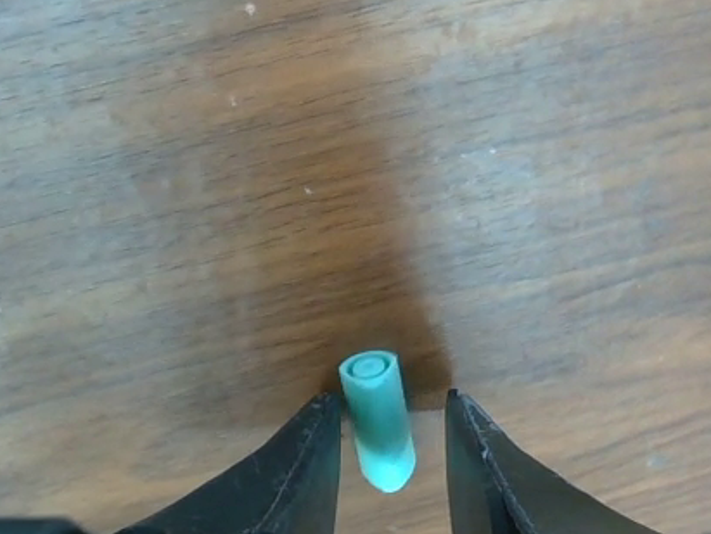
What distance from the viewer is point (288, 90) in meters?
0.12

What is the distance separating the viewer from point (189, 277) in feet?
0.44

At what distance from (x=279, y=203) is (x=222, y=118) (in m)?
0.02

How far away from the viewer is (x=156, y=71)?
11.6cm

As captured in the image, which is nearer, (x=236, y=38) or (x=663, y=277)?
(x=236, y=38)

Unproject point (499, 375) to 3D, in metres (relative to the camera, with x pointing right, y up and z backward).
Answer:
(0.033, -0.025, -0.152)

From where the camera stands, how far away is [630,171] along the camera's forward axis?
0.13 meters

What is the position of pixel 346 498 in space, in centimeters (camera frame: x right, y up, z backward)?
(-0.2, -5.7, -16.3)

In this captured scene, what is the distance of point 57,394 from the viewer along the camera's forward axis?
141 millimetres

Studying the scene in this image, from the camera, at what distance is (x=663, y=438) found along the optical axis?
16.7 centimetres

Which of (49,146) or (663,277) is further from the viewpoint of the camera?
(663,277)

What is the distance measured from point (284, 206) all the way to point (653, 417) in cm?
10.6

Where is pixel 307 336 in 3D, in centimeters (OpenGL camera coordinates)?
(-1.0, -1.4, -14.2)

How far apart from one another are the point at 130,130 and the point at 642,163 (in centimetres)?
9.6

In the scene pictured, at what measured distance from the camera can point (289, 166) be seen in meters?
0.13

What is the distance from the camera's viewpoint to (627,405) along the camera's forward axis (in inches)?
6.32

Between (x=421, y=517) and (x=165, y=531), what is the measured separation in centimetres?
10.9

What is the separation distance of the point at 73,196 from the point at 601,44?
97 mm

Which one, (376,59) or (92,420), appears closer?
(376,59)

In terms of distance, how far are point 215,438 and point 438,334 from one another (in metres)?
0.06

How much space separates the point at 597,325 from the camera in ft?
0.49
